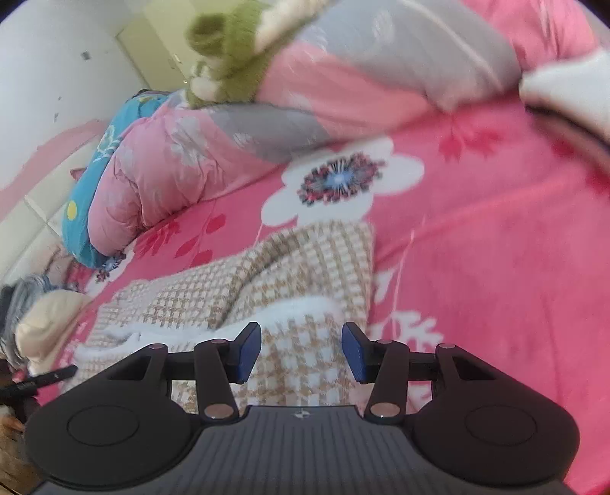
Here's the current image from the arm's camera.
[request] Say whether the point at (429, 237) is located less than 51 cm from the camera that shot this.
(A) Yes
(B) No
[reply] A
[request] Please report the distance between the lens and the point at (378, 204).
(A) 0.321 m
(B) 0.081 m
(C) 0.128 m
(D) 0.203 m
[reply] A
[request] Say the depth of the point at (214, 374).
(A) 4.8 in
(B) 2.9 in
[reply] B
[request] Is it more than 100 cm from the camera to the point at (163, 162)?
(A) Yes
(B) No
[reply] B
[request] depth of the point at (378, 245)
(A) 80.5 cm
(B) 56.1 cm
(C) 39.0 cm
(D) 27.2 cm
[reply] D
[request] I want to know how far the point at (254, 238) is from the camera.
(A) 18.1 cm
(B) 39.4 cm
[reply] B
